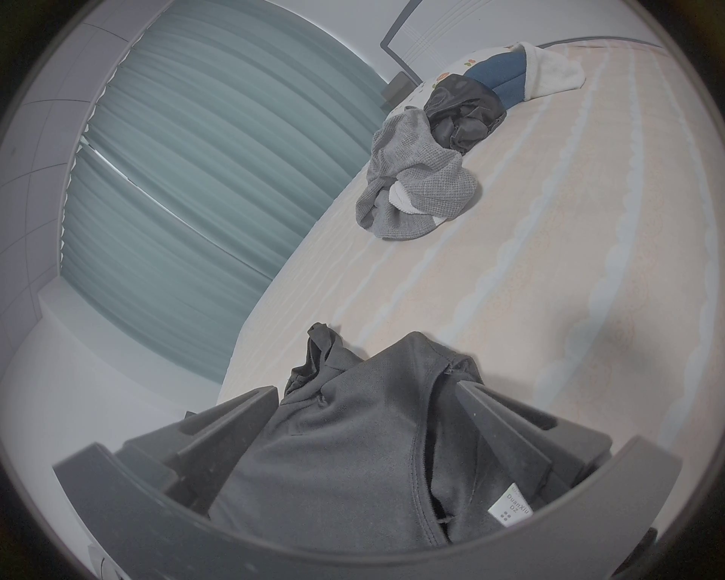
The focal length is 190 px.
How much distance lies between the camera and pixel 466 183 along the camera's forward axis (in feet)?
0.57

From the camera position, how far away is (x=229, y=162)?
3.274ft

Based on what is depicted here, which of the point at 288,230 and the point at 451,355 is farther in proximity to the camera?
the point at 288,230

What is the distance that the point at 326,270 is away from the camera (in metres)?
0.42

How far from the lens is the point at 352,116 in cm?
105.8

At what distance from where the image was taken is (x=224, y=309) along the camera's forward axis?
148.7 centimetres

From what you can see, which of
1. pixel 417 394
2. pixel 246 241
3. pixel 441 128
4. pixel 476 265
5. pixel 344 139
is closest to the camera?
pixel 417 394

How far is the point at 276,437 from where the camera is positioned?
0.21 m

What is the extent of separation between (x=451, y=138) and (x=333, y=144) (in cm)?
119.5

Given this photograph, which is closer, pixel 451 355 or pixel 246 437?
pixel 246 437

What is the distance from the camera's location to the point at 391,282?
224mm

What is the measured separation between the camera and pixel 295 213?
1.28m

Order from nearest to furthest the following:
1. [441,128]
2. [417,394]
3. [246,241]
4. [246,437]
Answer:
[246,437], [417,394], [441,128], [246,241]

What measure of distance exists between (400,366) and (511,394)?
77mm

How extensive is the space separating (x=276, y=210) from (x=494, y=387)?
1469 mm

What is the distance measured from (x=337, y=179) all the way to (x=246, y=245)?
818 mm

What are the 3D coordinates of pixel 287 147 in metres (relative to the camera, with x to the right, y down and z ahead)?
(-0.492, -0.939, 1.054)

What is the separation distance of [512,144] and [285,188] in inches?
52.60

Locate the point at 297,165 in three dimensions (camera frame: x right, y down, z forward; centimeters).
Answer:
(-43.3, -83.4, 113.0)

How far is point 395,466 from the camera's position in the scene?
10.1 cm

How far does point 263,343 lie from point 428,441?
0.54m

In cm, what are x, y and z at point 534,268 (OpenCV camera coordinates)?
(11.9, -1.5, 10.8)
